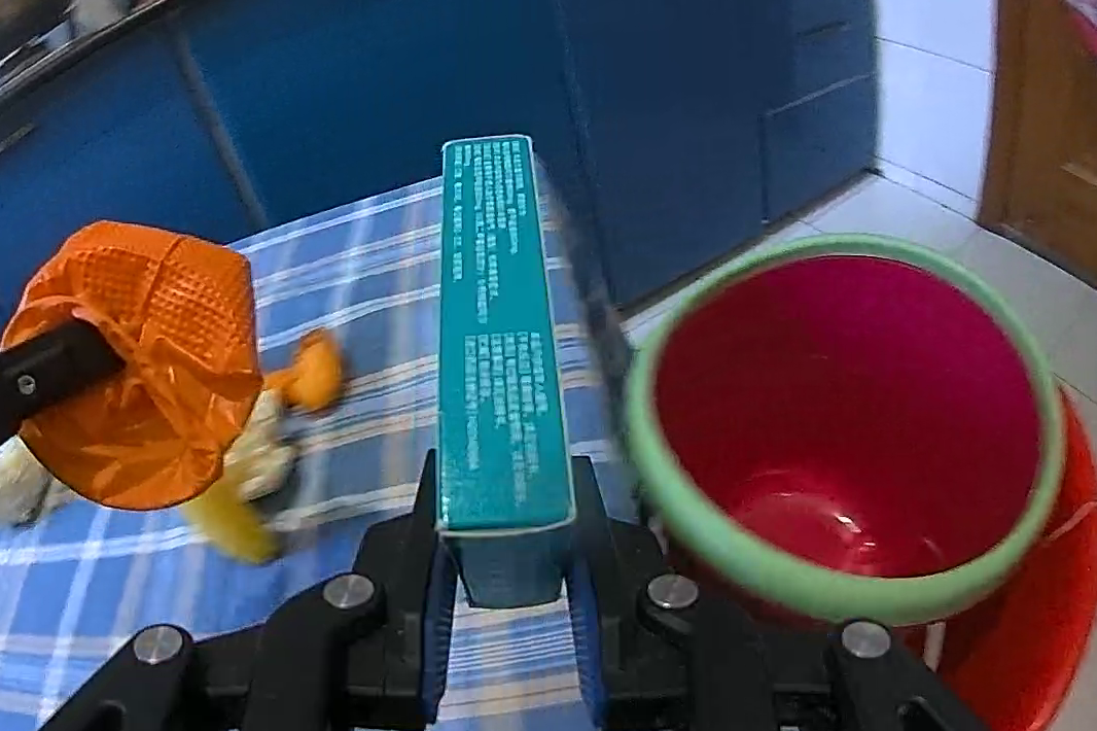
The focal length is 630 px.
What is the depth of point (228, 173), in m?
0.71
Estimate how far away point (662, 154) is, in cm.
99.7
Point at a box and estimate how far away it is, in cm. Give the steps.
Pixel: (500, 339)
Edges: (438, 376), (558, 368)
Size in the image = √((558 − 438)² + (376 − 368)²) = 120 px
True size ≈ 1.9 cm
Depth = focal length × true size / size in the image = 630 × 1.9 / 120 = 10.0 cm
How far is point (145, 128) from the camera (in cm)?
63.9
